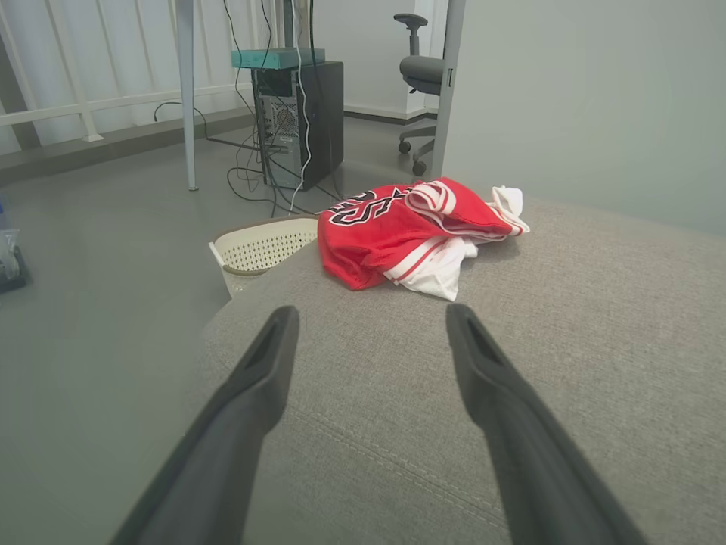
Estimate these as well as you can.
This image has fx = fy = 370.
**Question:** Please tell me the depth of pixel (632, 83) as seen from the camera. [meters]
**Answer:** It's 0.646 meters away.

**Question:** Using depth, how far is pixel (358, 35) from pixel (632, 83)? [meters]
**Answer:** About 2.384 meters apart.

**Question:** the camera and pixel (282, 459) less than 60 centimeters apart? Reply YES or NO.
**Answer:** YES

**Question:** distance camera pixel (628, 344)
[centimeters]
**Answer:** Somewhere near 26.0 centimeters.

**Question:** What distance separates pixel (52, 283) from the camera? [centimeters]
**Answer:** That's 100.4 centimeters.

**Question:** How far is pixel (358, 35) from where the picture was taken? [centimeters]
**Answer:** 258.6 centimeters, roughly.

